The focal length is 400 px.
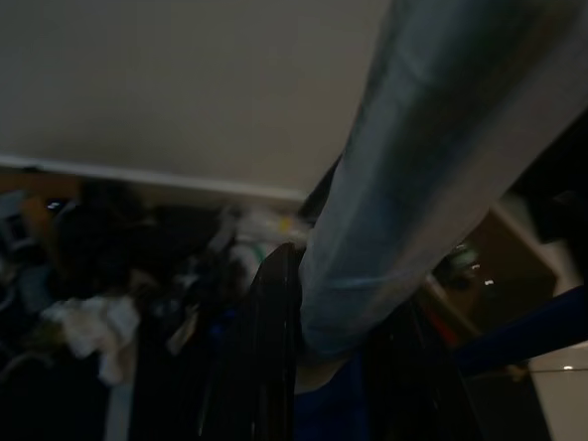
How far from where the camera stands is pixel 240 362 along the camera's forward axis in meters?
0.063

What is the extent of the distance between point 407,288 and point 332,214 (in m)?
0.017

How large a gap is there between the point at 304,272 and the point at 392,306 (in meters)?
0.016

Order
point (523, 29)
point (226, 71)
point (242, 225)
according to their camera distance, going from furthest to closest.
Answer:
point (242, 225) > point (226, 71) > point (523, 29)

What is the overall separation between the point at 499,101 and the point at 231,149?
407 mm

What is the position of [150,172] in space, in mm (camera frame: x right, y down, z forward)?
(-162, -54, 452)

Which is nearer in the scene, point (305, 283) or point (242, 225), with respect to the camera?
point (305, 283)

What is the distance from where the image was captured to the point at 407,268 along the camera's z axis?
6.1 centimetres

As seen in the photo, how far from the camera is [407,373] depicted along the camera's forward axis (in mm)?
63

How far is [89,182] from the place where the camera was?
0.426 m

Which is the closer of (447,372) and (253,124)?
(447,372)

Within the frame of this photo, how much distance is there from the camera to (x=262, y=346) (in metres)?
0.065

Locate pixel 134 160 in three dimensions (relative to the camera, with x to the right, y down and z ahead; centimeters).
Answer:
(-17.2, -6.5, 43.2)

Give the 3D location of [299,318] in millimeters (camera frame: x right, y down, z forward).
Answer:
(1, 17, 71)

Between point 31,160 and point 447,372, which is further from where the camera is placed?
point 31,160

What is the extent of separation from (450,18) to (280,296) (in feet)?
0.162

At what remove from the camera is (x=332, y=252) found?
6.1 cm

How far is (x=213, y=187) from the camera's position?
18.83 inches

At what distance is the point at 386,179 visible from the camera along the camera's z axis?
0.200ft

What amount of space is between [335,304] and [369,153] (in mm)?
25

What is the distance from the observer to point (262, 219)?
1.600ft

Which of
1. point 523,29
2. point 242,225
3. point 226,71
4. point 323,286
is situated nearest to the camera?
point 523,29

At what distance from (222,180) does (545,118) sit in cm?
45.0
